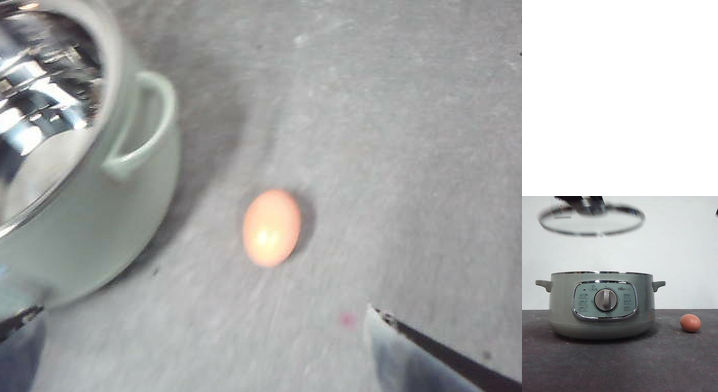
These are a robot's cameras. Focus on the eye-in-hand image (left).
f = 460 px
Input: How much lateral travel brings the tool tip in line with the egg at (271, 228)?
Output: right 0.040 m
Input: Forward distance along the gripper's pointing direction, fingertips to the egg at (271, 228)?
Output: 0.200 m
